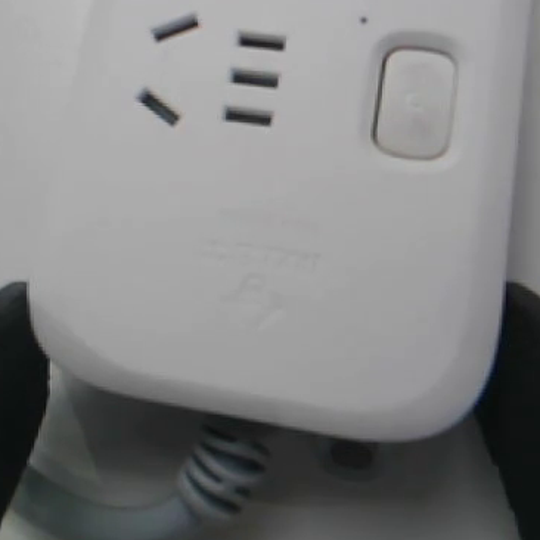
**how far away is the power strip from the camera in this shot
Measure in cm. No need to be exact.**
10 cm

